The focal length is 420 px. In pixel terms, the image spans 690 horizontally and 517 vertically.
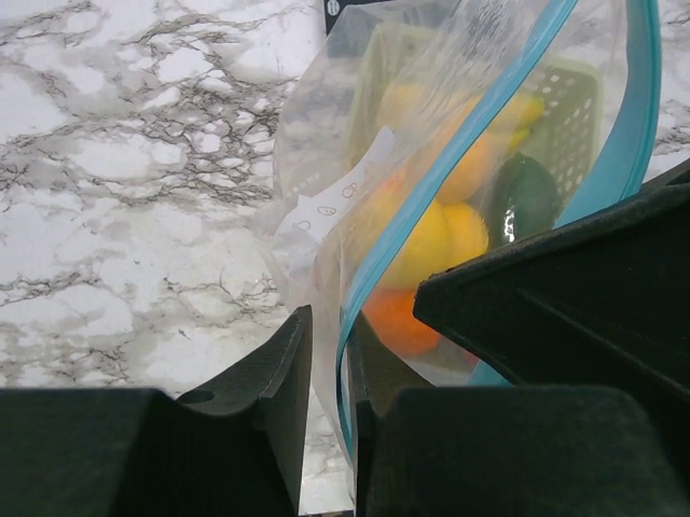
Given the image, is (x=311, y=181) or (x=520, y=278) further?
(x=311, y=181)

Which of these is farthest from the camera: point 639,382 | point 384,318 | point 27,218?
point 27,218

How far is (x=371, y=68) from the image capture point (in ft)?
1.344

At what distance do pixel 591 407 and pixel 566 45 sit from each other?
555 millimetres

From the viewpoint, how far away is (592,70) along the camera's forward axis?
14.41 inches

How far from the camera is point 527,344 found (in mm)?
110

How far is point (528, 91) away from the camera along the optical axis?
399mm

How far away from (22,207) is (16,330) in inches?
4.78

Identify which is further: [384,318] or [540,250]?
[384,318]

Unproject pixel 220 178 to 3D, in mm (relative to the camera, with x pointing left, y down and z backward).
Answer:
(130, -87, -427)

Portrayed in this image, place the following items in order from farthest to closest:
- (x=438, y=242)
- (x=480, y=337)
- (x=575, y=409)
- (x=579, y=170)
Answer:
1. (x=579, y=170)
2. (x=438, y=242)
3. (x=480, y=337)
4. (x=575, y=409)

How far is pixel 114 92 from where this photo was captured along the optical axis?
0.443 metres

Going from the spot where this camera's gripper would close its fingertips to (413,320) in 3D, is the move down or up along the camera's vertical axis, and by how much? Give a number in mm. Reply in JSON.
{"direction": "down", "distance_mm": 25}

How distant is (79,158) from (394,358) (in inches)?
17.90

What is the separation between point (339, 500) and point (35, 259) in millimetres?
366

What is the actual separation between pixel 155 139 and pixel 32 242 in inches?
6.13

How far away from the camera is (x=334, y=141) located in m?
0.423

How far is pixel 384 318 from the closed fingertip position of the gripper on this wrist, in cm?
18.8

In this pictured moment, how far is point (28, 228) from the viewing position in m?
0.411

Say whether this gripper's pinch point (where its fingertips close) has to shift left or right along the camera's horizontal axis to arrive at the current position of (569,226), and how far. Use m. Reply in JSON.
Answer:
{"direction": "right", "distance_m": 0.057}

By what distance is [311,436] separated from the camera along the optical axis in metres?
0.379

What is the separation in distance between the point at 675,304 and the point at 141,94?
1.628 feet

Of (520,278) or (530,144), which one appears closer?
(520,278)

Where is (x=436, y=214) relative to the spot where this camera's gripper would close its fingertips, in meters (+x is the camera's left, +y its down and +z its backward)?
(-0.071, -0.055, -0.160)

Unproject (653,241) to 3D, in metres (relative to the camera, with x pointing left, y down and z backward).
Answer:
(-0.061, -0.004, -0.083)

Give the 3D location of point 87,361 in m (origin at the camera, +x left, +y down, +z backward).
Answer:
(0.241, 0.090, -0.386)

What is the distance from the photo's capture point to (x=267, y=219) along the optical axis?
0.419 metres
